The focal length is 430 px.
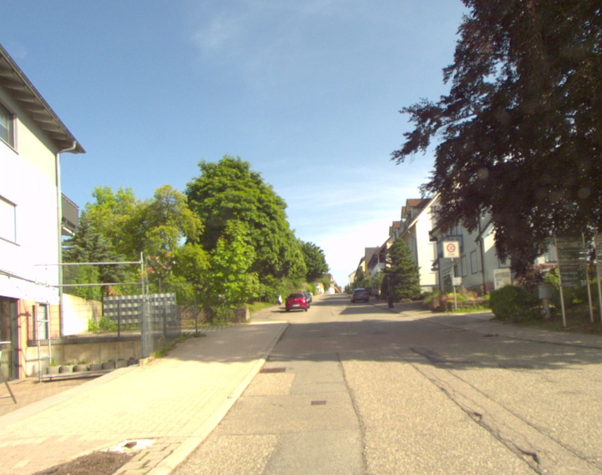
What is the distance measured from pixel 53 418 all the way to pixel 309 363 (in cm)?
507

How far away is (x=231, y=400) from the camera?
670 cm

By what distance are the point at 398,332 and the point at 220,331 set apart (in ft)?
25.7

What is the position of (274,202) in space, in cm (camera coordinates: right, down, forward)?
(-163, -229, 3161)

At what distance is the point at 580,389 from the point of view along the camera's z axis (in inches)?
232

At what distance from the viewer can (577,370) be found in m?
7.14

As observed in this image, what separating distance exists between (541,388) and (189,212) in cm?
2257

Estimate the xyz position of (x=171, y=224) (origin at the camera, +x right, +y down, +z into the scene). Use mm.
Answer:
(-6872, -544, 25578)

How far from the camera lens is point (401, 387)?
6.85 m

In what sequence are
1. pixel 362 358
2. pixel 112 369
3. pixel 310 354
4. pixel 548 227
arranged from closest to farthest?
pixel 362 358 < pixel 310 354 < pixel 112 369 < pixel 548 227

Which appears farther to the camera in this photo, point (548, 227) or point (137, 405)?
point (548, 227)

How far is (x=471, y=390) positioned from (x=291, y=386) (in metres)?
3.13

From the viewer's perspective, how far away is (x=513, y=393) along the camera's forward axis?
591 centimetres

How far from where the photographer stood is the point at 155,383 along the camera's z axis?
28.4ft

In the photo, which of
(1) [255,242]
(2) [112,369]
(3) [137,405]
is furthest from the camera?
(1) [255,242]

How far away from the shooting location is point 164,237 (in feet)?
82.3

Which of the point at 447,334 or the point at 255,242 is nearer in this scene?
the point at 447,334

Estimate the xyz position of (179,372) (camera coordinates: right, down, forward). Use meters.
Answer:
(-2.57, 2.95, 9.62)

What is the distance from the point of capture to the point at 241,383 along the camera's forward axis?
805cm

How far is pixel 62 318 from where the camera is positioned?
57.7 feet

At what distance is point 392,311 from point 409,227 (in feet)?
53.2

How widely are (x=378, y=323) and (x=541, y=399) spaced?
14.0m

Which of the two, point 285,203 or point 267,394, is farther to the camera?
point 285,203
